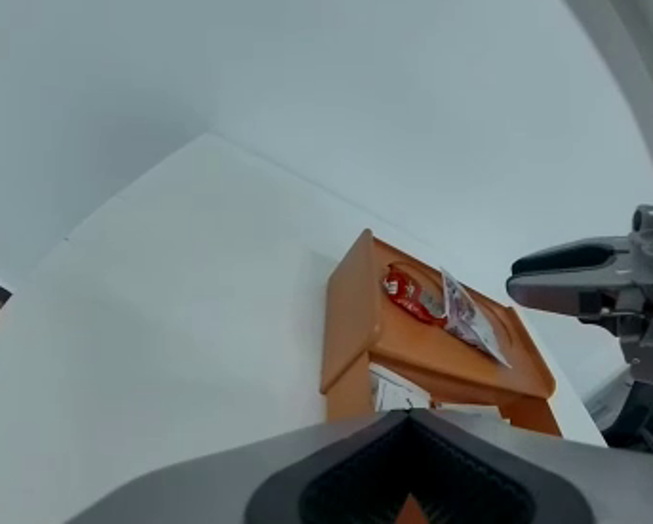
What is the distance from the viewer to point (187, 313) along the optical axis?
0.721 feet

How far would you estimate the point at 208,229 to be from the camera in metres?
0.30

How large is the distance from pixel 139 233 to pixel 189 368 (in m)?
0.14

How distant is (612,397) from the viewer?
3.151ft

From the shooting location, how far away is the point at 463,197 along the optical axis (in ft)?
1.80

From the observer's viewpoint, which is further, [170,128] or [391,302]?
[170,128]

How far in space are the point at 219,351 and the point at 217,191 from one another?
22.1 cm

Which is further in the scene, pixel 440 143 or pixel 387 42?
pixel 440 143

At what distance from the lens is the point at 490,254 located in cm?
63.2

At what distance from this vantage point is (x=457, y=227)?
0.59 m

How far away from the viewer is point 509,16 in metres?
0.34

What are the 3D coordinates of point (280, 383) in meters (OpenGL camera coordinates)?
(-0.037, -0.091, -0.212)

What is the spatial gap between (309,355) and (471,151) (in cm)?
48.5

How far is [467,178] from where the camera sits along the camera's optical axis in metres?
0.52

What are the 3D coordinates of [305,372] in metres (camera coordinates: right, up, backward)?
(-0.019, -0.089, -0.229)

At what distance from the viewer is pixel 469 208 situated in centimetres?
56.2

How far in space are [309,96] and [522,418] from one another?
21.80 inches

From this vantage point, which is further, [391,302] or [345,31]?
[345,31]

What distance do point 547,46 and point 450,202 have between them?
0.37 metres

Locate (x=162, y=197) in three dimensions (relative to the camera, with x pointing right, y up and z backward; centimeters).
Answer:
(-17.6, 6.8, -30.1)

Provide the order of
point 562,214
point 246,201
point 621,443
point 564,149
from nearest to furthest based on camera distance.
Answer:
point 246,201 < point 564,149 < point 562,214 < point 621,443

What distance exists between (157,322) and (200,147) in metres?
0.32

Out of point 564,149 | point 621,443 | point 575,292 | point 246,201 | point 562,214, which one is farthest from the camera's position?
point 621,443
